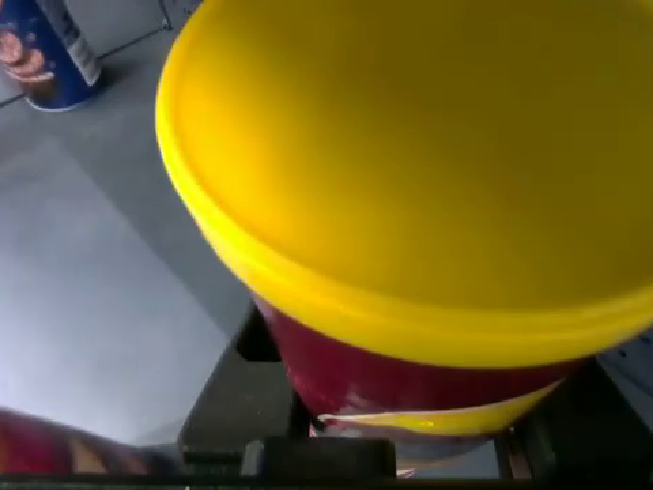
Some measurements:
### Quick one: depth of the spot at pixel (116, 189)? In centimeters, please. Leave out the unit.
33.8

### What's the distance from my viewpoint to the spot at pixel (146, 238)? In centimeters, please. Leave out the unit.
31.3

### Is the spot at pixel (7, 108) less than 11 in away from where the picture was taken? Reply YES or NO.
NO

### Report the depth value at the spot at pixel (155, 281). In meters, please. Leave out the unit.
0.294

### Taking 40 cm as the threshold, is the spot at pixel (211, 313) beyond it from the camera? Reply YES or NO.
NO

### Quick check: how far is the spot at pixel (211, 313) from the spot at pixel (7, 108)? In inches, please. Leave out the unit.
10.7

